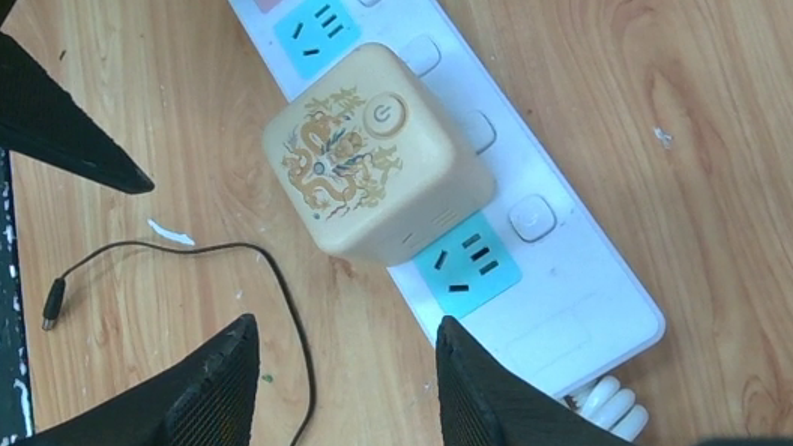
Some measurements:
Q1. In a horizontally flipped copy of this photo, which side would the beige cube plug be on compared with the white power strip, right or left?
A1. right

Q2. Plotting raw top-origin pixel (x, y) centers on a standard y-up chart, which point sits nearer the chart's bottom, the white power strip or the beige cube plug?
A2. the beige cube plug

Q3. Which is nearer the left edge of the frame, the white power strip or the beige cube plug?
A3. the beige cube plug

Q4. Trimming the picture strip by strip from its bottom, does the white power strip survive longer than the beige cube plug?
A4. no

